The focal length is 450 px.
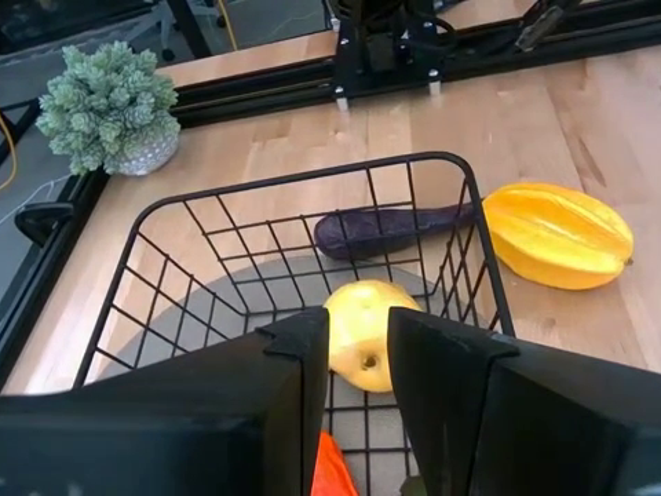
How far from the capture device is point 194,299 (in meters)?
0.422

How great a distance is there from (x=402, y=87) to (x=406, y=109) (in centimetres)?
2.8

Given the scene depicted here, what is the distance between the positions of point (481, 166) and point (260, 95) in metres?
0.313

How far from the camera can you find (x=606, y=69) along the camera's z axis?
0.491 m

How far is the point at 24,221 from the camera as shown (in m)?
0.521

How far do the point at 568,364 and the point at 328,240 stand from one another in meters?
0.319

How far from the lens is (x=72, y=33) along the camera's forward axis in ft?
10.274

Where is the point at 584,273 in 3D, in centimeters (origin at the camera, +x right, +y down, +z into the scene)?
(16.8, 1.7, 29.8)

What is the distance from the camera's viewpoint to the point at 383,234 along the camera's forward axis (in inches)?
12.94

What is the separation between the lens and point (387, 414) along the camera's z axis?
31.3cm

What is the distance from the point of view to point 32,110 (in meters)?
2.683

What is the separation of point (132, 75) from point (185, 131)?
0.140m

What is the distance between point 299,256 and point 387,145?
16.9 cm

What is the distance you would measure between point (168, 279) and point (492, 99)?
0.401m

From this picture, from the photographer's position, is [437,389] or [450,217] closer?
[437,389]

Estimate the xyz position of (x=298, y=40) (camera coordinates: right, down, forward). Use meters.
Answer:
(-0.050, -0.320, 0.687)

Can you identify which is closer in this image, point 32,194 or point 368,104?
point 368,104

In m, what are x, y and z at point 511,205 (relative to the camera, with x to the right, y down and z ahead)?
(0.131, -0.031, 0.327)

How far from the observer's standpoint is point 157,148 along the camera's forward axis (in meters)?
0.528

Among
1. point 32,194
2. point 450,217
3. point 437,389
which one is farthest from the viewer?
point 32,194

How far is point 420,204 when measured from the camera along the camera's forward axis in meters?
0.432

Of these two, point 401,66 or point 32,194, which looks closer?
point 401,66

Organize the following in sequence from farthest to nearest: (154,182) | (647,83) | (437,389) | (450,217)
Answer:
1. (154,182)
2. (647,83)
3. (450,217)
4. (437,389)
